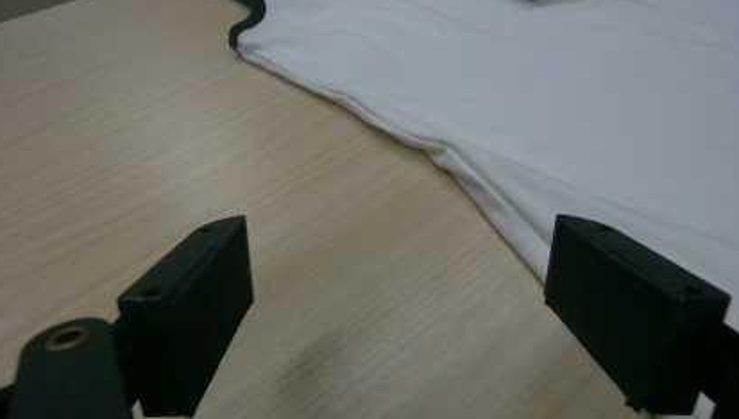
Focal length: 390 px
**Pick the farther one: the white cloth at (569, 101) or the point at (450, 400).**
the white cloth at (569, 101)

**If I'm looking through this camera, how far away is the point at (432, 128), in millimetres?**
177 mm

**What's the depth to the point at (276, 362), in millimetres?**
115 mm

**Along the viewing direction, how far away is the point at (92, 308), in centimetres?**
13.5 cm

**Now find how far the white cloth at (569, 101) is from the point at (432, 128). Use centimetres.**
6.5 cm

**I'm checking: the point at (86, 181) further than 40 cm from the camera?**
no

